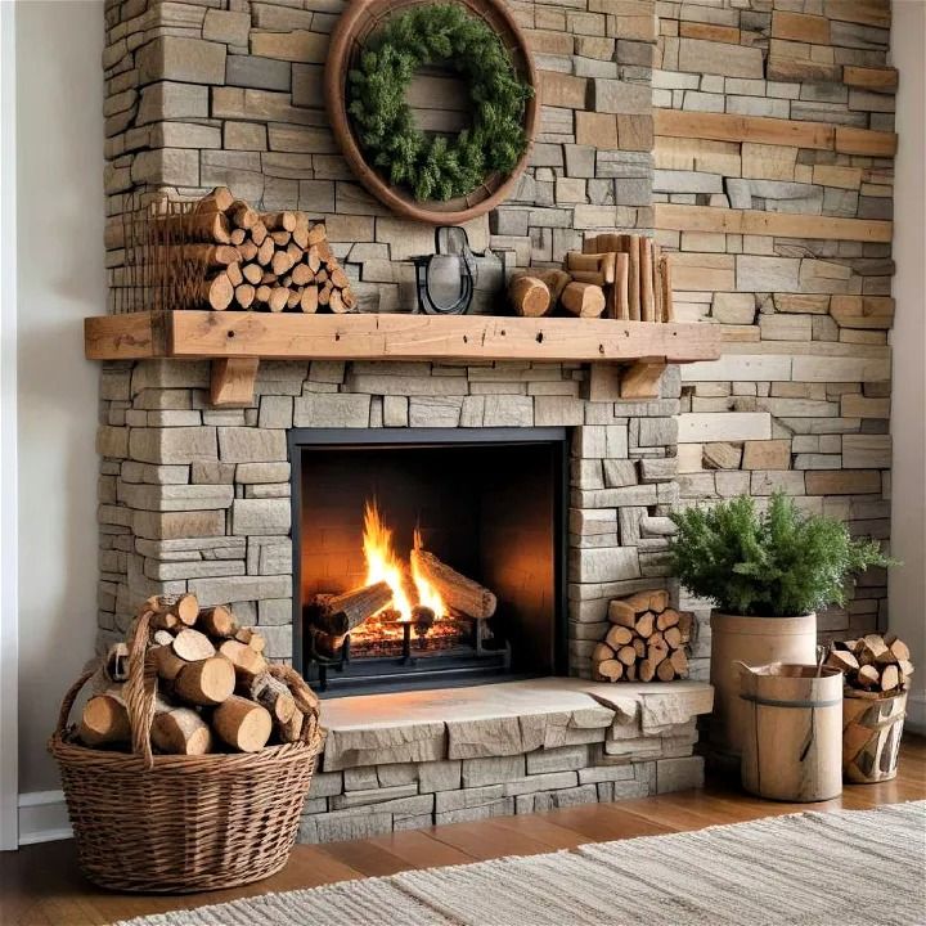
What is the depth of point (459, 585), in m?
4.766
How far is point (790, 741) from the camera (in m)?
4.352
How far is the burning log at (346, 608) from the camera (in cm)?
457.6
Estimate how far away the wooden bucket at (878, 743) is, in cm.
458.2
